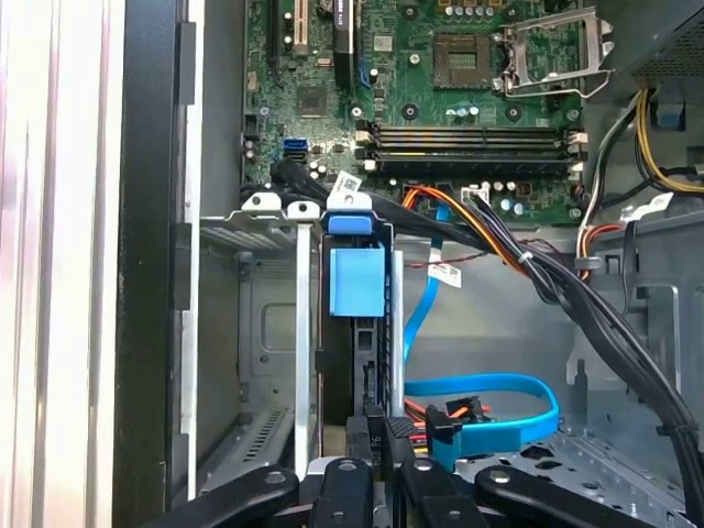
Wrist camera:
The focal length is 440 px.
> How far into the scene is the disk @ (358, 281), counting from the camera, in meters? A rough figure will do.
about 0.17 m
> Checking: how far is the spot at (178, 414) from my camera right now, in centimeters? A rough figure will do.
about 16 cm
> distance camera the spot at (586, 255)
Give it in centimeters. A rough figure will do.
about 29 cm
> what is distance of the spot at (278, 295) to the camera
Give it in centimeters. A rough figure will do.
about 32 cm
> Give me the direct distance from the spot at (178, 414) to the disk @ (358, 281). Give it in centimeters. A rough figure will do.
about 8 cm
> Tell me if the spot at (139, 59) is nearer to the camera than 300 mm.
yep
